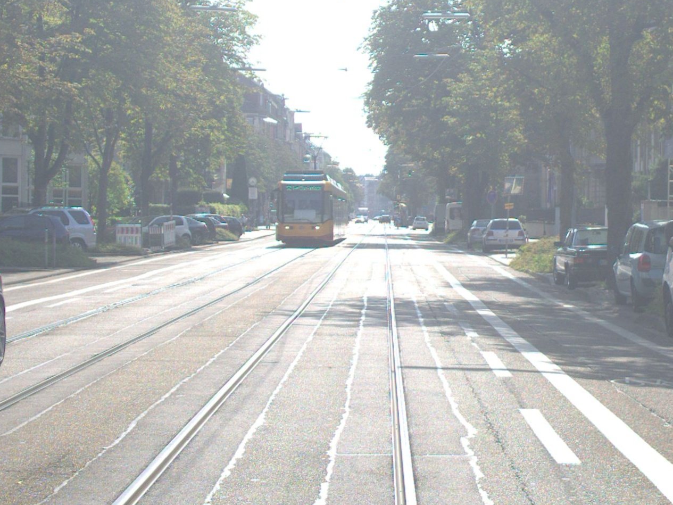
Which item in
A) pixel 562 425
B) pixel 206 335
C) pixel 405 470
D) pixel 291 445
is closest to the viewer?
pixel 405 470

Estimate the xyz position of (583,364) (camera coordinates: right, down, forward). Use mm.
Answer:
(2589, 1161, 19043)

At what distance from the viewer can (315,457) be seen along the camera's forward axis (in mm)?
11398

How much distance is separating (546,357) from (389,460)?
8.63 meters

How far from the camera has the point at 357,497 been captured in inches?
381

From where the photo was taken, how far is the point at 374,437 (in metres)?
12.3

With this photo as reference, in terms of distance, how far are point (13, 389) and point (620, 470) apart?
6.49m

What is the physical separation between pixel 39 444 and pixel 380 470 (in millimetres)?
2434

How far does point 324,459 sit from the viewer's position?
36.7 ft

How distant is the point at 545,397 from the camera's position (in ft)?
49.6

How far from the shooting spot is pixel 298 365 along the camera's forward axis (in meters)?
18.1

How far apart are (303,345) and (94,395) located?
607 cm

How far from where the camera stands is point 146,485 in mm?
10242

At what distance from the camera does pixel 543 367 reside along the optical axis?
18147mm

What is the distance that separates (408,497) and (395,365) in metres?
7.95

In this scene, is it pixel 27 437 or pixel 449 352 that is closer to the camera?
pixel 27 437

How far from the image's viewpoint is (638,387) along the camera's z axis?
1640 cm

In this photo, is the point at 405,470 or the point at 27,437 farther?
the point at 27,437

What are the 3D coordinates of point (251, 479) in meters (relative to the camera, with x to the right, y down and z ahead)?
(-0.48, 1.28, 10.39)

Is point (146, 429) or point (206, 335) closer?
point (146, 429)

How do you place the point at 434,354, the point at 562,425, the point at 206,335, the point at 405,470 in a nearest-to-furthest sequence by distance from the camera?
the point at 405,470 → the point at 562,425 → the point at 434,354 → the point at 206,335

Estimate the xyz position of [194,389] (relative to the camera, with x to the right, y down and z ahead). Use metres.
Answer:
(-1.19, 1.15, 15.48)

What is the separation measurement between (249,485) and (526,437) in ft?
9.25
